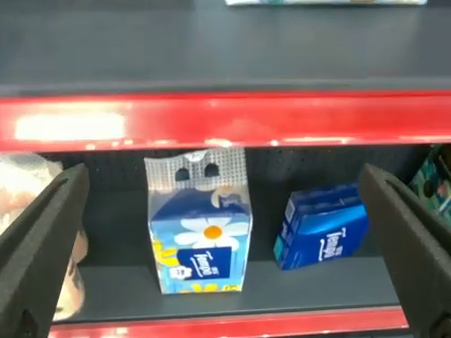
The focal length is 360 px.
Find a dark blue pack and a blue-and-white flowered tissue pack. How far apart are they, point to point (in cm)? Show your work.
Dark blue pack: at (324, 226), depth ~ 54.1 cm
Blue-and-white flowered tissue pack: at (198, 226), depth ~ 45.9 cm
Offset in the image plane ~ 19.3 cm
Depth offset = 54.1 - 45.9 = 8.2 cm
Distance = sqrt(offset in the image plane**2 + depth offset**2) = sqrt(19.3**2 + 8.2**2) = 21.0 cm
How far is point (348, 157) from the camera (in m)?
0.712
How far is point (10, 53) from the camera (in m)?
0.295
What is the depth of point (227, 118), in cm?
26.0
